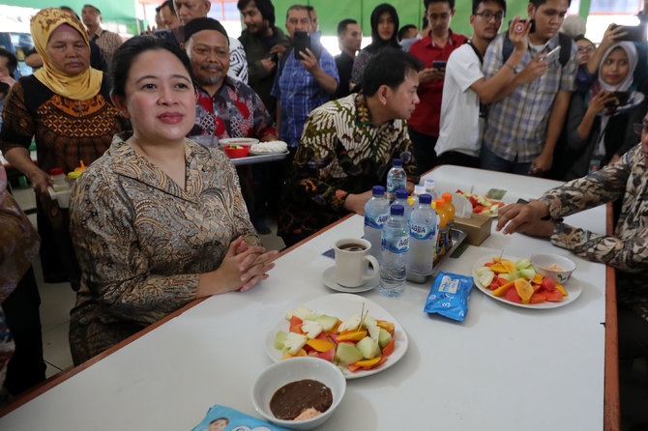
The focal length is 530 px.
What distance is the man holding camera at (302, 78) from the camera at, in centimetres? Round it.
266 cm.
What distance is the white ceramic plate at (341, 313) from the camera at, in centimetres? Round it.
104 cm.
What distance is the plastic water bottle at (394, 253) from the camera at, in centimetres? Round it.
108 cm.
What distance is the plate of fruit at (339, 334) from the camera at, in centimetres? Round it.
95 cm.
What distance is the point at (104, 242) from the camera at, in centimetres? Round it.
109 cm.
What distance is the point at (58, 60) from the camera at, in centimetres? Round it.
191 cm.
